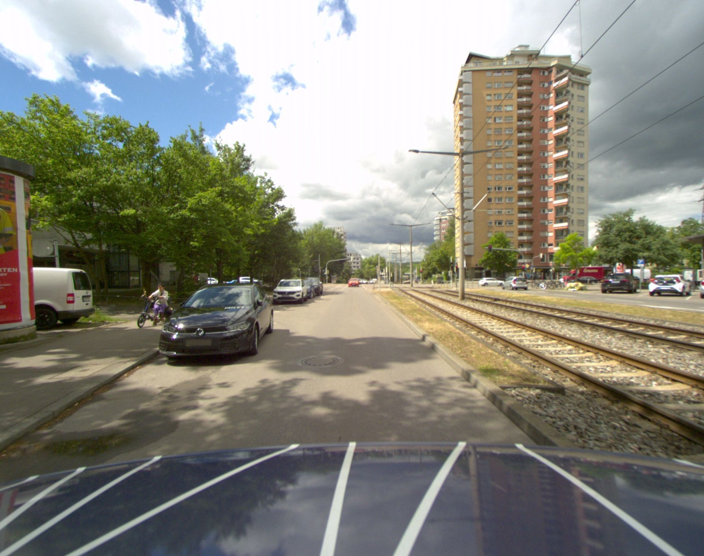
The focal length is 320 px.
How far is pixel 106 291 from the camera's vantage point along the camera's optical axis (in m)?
17.7

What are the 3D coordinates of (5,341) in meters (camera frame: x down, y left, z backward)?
(1.40, 7.67, -7.22)

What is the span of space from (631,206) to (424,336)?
43386 mm

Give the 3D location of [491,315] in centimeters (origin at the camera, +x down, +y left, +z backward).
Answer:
(146, -545, -1256)

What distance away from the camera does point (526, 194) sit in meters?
79.0

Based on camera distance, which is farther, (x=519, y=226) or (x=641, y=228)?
(x=519, y=226)

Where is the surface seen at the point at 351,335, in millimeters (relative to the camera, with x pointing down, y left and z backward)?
(1540, -2, -8692)

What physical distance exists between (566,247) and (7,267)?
39119 millimetres

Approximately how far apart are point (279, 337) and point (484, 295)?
19.4 metres

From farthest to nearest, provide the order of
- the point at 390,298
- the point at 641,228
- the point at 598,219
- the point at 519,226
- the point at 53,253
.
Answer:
the point at 519,226 > the point at 598,219 > the point at 641,228 > the point at 390,298 > the point at 53,253

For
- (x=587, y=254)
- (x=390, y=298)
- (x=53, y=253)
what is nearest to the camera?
(x=53, y=253)

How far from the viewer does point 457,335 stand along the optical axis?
8091 mm

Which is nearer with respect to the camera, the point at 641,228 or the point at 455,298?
the point at 455,298

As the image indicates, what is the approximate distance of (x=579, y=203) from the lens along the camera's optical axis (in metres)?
79.4

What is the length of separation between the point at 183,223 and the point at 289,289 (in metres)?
6.73

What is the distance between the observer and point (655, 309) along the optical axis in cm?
1297

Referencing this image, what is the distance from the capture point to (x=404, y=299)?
20.0 meters

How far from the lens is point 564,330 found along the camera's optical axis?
9.35 m

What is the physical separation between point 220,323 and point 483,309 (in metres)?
12.7

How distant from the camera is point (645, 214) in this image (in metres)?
37.3

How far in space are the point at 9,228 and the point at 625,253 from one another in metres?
48.3

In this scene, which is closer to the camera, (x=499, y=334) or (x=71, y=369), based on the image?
(x=71, y=369)

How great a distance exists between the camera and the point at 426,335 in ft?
25.5
